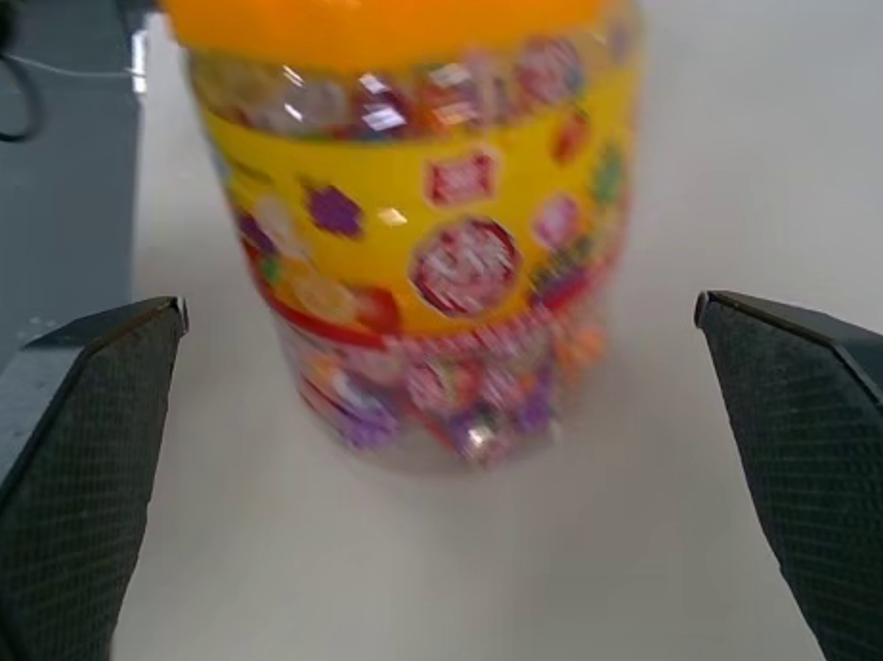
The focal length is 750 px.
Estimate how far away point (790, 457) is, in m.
0.08
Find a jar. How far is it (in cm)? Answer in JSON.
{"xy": [423, 201], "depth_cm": 18.4}
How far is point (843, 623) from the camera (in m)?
0.07
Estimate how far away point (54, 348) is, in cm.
7.5
